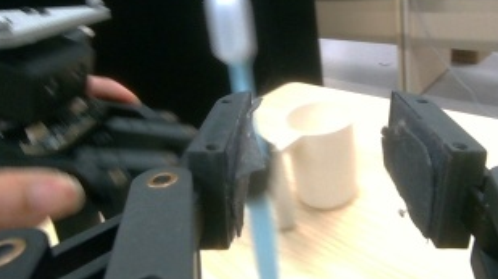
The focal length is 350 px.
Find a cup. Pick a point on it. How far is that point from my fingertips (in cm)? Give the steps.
Where the fingertips would meet: at (317, 115), depth: about 11.2 cm
Cup: at (321, 155), depth: about 33.1 cm
Ahead = object depth - fingertip depth = 33.1 - 11.2 = 21.9 cm
Right of the fingertips: about 2.1 cm
Down from the fingertips: about 5.1 cm
Total distance = sqrt(ahead^2 + right^2 + down^2) = sqrt(21.9^2 + 2.1^2 + 5.1^2) = 22.6 cm
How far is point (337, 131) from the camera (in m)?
0.324
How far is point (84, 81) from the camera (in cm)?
20.2
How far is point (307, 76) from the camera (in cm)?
138.7
